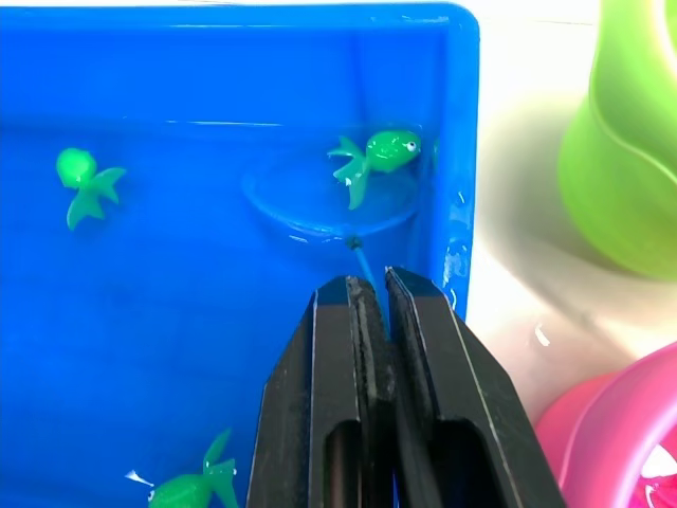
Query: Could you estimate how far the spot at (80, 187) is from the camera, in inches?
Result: 7.4in
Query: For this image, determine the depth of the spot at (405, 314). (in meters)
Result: 0.071m
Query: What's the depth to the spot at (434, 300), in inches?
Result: 2.9in
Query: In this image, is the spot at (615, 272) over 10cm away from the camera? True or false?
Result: true
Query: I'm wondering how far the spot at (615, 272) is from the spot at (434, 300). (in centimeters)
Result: 14.6cm
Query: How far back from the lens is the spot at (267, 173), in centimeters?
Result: 18.0cm
